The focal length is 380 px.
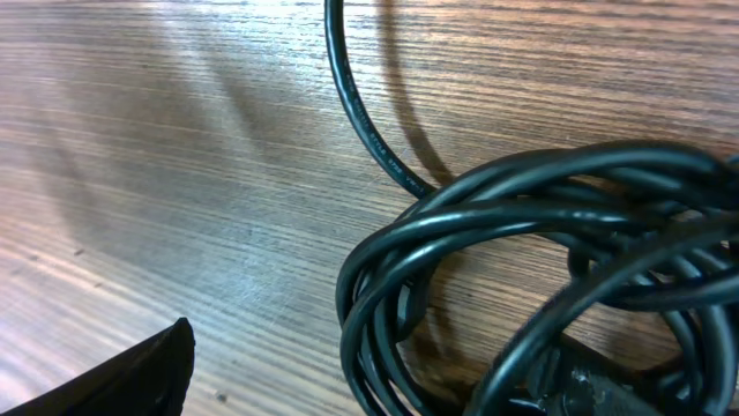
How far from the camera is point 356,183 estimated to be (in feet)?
0.447

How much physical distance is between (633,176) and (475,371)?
3.32 inches

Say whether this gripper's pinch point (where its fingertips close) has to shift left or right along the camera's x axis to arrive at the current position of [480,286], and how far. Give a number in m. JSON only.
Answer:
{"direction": "right", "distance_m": 0.039}

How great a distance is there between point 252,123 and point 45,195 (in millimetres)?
149

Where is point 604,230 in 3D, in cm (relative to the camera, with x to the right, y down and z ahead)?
(6.0, 0.6, 9.3)

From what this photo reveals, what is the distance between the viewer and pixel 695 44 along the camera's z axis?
9.4cm

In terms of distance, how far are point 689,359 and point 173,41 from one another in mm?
205

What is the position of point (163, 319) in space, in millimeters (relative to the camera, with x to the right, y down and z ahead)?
(-105, 58, 192)

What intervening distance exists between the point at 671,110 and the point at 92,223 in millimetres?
248

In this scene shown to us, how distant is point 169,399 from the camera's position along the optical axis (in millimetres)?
83

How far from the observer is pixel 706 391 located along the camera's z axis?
0.096 meters

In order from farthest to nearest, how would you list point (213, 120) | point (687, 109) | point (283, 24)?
point (213, 120) → point (283, 24) → point (687, 109)

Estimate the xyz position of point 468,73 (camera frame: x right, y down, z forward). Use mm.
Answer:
(31, -41, 115)

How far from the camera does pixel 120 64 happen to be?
0.166 meters

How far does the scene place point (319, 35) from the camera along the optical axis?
0.129 meters

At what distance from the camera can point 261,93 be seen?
14.2 cm

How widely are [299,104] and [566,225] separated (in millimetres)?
97

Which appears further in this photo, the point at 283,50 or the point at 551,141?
the point at 283,50

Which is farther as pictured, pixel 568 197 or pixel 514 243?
pixel 514 243

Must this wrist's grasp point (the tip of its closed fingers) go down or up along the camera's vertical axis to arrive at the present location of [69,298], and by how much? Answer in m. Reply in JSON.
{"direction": "down", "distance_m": 0.020}

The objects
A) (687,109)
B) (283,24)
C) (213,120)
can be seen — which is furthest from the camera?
(213,120)

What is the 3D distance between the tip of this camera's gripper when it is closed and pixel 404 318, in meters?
0.033

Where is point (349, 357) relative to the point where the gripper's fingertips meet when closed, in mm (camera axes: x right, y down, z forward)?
(-5, 16, 31)

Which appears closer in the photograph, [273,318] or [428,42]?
[428,42]

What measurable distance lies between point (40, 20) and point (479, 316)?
0.781 feet

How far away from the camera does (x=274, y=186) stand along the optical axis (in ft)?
0.491

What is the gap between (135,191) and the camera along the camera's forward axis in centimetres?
17.9
